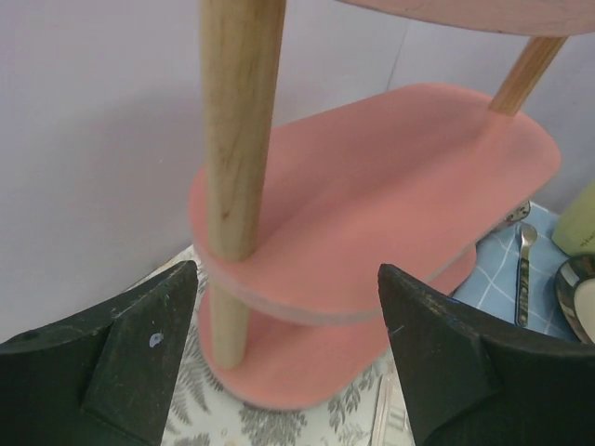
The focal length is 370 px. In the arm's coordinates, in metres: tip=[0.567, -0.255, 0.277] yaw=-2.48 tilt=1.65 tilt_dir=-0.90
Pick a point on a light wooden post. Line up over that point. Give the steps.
Light wooden post: at (540, 51)
Where the gripper would land: (250, 437)
Offset right in the image ≈ 0.243 m
Offset up in the image ≈ 0.278 m
Image right, in the arm's axes = (cos(yaw), sin(yaw)) = (cos(-2.48), sin(-2.48)) = (-0.789, -0.614)
Image up, in the arm's axes = (-sin(yaw), cos(yaw)) = (0.614, -0.789)
Move = offset right · image right + offset up · image up = 0.243 · (-0.789, -0.614) + 0.278 · (0.614, -0.789) = (-0.021, -0.369) m
Target = tip + move = (0.567, -0.255) + (-0.021, -0.369) = (0.546, -0.624) m
Length of the move = √((-0.021)² + (-0.369)²) = 0.370 m
Lined up before the move (within 0.02 m)? 0.370 ≥ 0.02, so no
